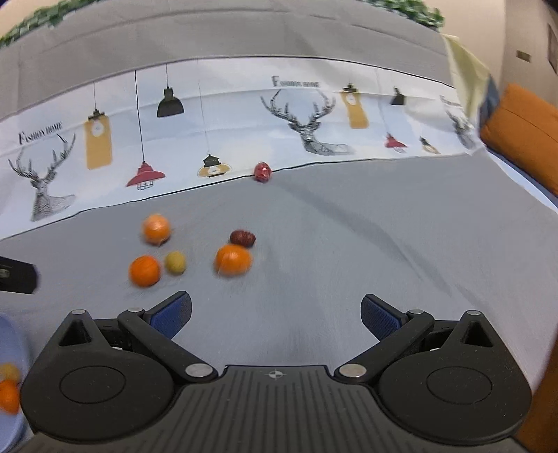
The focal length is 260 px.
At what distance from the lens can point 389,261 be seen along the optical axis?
305 millimetres

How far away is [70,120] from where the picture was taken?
390 millimetres

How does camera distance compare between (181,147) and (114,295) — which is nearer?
(114,295)

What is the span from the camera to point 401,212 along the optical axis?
391 mm

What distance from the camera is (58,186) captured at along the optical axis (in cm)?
39.8

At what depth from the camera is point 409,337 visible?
7.1 centimetres

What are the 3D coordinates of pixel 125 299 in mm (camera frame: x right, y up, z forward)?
(-171, -74, 252)

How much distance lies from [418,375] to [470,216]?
1.583ft

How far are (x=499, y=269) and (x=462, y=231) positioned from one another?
0.095m

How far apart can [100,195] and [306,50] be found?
1.840 feet

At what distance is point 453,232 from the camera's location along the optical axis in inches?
13.90

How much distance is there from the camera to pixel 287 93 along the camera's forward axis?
1.777ft

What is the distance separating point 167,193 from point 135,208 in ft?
0.216

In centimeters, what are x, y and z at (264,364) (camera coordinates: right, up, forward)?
(-1.1, -11.4, 20.7)

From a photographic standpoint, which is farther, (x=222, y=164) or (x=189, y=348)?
(x=222, y=164)

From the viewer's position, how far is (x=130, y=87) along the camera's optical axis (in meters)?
0.420

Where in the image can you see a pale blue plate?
[10,352]

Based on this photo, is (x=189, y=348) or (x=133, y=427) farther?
(x=189, y=348)
